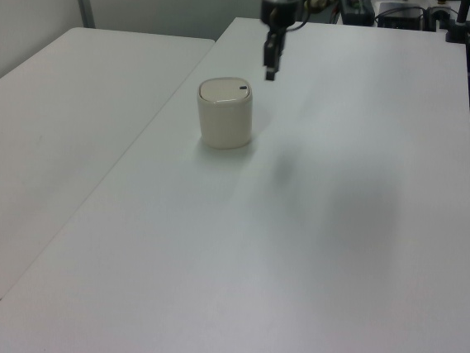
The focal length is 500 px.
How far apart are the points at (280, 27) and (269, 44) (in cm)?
4.0
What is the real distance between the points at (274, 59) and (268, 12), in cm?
9.4
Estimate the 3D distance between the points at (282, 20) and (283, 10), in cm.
2.1
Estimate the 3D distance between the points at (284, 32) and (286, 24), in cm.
5.1
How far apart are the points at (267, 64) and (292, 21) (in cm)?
10.1
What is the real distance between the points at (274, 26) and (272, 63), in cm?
7.7
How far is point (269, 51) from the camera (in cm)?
103.5
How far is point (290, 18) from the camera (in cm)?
102.3
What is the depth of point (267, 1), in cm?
102.9
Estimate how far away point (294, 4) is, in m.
1.02
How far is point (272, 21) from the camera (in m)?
1.02
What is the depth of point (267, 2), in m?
1.02
